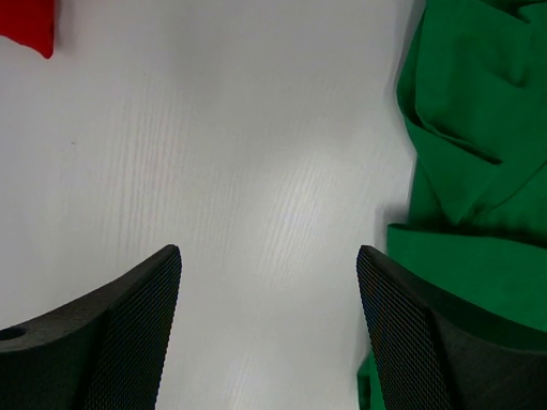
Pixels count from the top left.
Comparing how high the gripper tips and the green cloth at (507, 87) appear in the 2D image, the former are lower.
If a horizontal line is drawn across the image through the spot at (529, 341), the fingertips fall above it.
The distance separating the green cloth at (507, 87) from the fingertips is 23.5cm.
